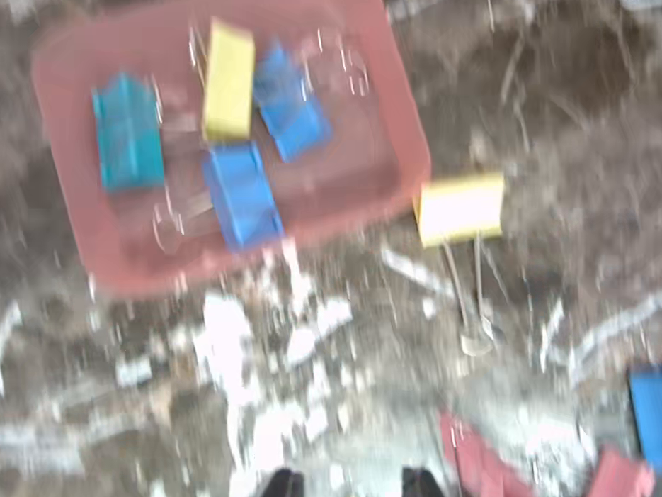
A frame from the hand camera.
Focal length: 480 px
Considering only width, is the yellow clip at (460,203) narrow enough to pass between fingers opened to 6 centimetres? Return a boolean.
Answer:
true
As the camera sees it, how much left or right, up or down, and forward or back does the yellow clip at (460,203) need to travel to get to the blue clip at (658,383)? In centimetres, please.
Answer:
right 12 centimetres, then down 10 centimetres, then forward 1 centimetre
